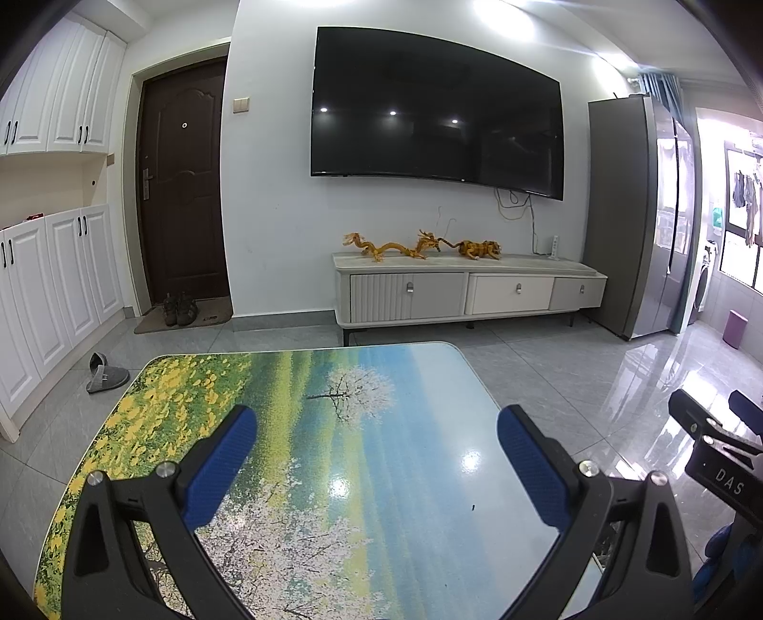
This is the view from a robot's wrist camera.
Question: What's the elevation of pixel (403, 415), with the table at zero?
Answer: 0.0 centimeters

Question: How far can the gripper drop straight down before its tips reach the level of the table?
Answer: 17.4 centimeters

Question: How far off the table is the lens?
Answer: 26.1 centimeters

